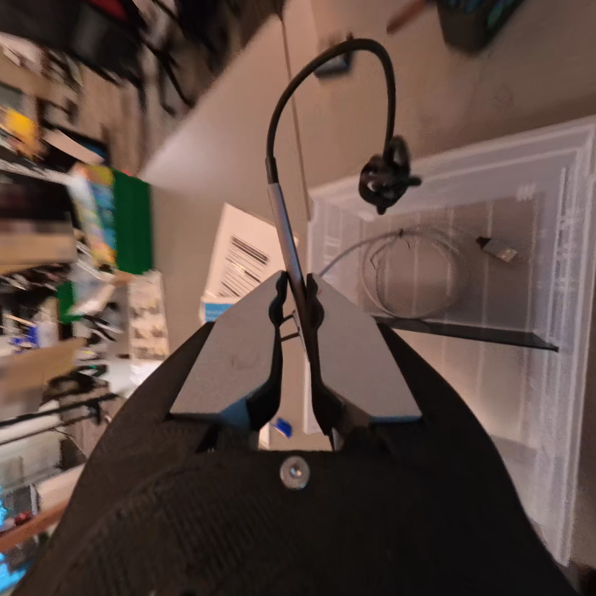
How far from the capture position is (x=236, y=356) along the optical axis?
8.1cm

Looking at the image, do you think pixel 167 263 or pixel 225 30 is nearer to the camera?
pixel 167 263

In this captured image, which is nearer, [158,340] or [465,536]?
[465,536]

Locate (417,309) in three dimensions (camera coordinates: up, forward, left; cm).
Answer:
(-1.5, 30.6, -14.6)

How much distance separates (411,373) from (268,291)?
0.066 m

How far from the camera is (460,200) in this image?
26.6cm

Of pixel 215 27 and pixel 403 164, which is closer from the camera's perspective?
pixel 403 164

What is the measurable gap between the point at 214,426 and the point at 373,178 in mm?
189

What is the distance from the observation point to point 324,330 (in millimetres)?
91

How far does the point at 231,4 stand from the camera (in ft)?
5.092

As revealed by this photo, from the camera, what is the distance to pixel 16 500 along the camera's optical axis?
4.110 meters

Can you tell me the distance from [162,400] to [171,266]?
72.7cm

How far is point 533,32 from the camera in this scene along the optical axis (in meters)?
0.233

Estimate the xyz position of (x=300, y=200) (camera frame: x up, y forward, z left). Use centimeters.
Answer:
(16.1, 41.1, -0.5)

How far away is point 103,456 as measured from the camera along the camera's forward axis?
2.20 inches

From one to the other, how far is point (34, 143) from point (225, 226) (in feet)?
12.855

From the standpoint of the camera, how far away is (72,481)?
13.596ft

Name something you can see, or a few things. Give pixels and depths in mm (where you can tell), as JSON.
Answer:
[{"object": "thin coiled cable", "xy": [413, 271]}, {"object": "slim silver hub", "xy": [285, 232], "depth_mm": 133}, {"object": "silver plug", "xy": [498, 251], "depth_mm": 250}]
